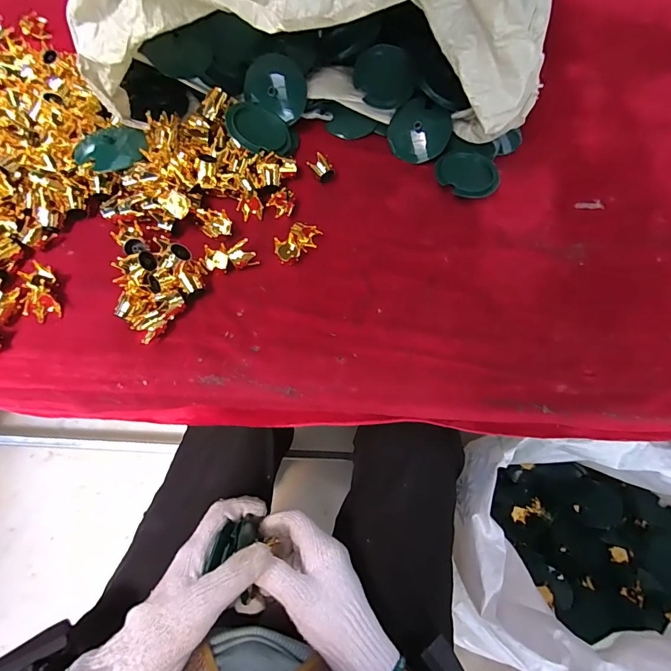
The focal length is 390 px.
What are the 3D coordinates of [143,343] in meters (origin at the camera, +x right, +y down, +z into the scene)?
(-0.184, 0.008, 0.374)

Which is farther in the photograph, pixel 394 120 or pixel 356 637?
pixel 394 120

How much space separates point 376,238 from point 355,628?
0.370 m

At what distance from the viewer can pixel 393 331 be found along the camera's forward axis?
1.286 feet

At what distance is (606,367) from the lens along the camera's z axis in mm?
382

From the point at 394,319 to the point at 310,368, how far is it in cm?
10.0

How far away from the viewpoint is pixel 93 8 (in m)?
0.417

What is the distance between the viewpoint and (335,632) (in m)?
0.324

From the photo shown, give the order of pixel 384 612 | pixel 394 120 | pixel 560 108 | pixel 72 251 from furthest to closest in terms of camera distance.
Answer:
1. pixel 560 108
2. pixel 394 120
3. pixel 72 251
4. pixel 384 612

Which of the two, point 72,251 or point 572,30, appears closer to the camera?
point 72,251

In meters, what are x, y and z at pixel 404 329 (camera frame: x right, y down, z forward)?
(0.070, -0.006, 0.393)

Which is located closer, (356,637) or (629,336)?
(356,637)

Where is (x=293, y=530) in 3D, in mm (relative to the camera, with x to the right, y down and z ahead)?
(-41, 194, 387)

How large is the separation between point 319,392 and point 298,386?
0.068 feet

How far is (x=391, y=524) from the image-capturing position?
39.3 centimetres

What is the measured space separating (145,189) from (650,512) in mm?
889

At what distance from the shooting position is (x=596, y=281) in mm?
423

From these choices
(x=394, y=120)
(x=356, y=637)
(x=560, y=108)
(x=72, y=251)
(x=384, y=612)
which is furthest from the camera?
(x=560, y=108)

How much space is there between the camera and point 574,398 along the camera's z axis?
372mm

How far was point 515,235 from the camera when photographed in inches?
17.41

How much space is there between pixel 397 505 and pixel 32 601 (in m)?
0.994

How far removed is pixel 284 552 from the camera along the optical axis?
40.3 centimetres

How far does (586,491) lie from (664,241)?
432 millimetres
